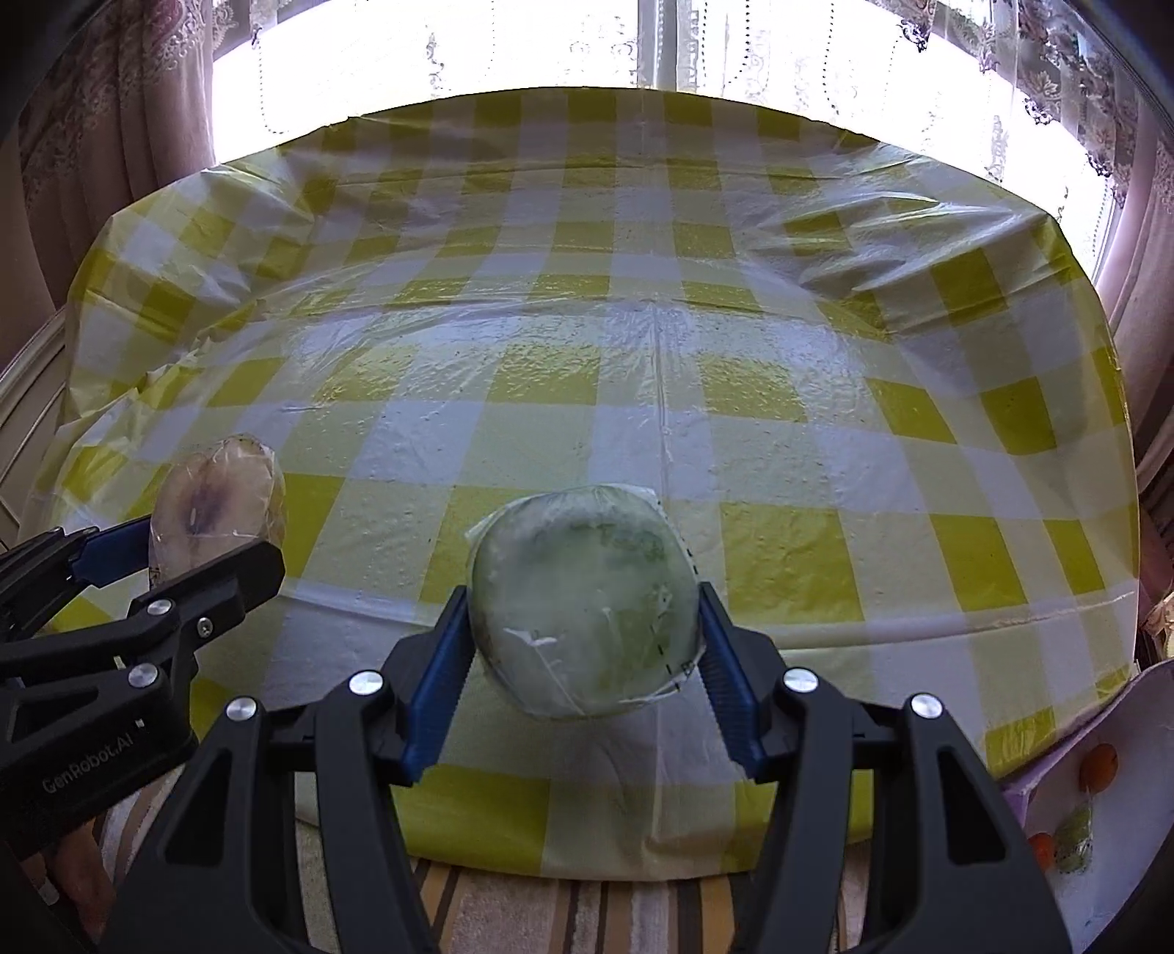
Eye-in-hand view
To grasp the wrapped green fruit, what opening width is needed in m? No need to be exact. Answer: 0.06 meters
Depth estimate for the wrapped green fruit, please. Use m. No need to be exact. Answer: 0.10 meters
